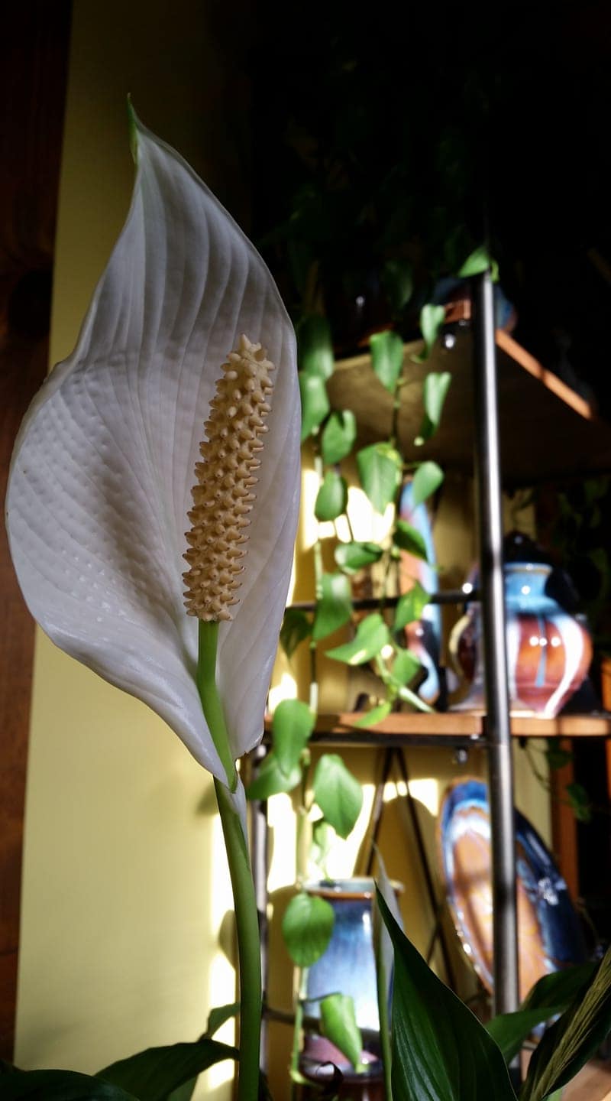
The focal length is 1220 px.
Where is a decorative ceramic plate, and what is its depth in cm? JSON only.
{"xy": [532, 888], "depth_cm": 150.5}
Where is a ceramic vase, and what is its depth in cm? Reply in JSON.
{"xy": [344, 980], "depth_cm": 121.5}
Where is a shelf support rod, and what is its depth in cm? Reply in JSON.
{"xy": [495, 656], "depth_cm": 118.1}
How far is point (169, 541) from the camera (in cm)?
69.8
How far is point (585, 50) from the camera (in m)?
1.448
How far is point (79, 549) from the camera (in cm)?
65.8
